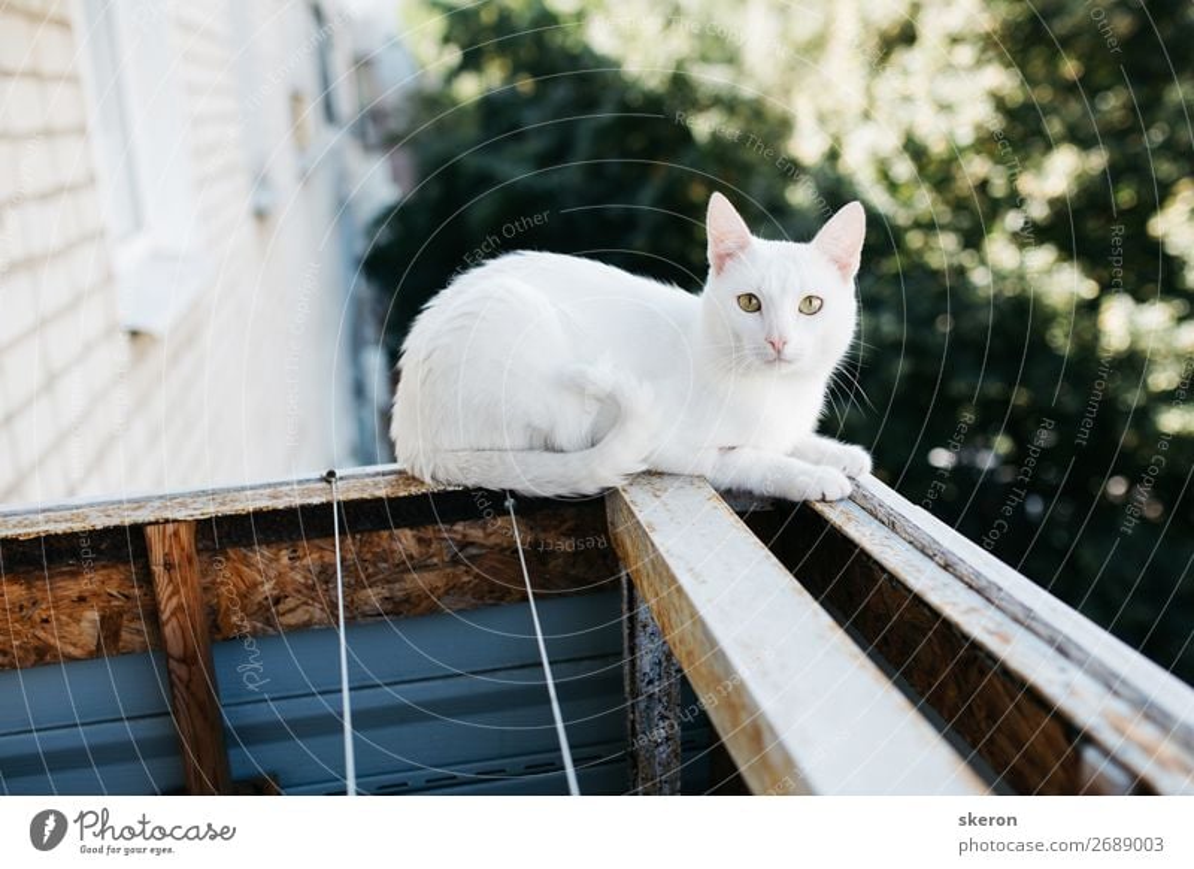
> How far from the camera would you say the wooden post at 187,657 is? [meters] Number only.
1.137
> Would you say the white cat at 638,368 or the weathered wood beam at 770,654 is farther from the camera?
white cat
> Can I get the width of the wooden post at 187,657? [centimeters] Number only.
3.6
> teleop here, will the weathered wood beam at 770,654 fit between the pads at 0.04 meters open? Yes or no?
No
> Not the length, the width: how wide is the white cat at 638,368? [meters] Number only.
0.176
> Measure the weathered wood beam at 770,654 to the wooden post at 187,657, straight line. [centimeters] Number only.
49.0
